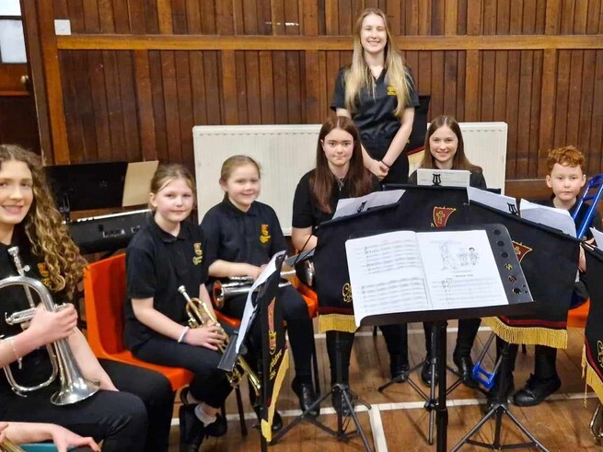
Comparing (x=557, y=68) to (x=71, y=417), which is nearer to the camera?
(x=71, y=417)

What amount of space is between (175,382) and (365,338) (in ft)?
5.75

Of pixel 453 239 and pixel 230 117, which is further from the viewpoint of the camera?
pixel 230 117

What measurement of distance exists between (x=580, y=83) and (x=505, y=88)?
0.59 m

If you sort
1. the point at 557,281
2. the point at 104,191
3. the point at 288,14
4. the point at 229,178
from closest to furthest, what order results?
1. the point at 557,281
2. the point at 229,178
3. the point at 104,191
4. the point at 288,14

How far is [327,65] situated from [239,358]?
355cm

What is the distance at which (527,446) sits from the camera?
3.24 meters

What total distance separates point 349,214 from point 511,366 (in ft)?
4.62

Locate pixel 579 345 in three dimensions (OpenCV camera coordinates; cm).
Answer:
(160, 69, 424)

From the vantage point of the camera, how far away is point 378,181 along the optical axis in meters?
3.99

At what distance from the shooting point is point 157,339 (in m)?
3.08

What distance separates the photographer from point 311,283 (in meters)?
3.72

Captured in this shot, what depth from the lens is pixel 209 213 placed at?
361 cm

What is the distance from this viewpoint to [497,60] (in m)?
5.79

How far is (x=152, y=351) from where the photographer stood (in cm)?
305

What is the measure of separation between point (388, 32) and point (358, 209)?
81.1 inches

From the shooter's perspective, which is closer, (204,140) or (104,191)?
(104,191)

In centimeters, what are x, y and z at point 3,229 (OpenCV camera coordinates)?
(-98, 2, 265)

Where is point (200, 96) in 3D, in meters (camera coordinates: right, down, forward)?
(-0.74, -0.96, 5.79)

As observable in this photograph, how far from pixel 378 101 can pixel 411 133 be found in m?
0.30

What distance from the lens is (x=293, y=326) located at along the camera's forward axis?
354 centimetres

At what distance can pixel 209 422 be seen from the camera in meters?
3.27

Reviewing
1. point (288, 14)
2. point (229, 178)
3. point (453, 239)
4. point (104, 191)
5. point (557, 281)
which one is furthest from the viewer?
point (288, 14)
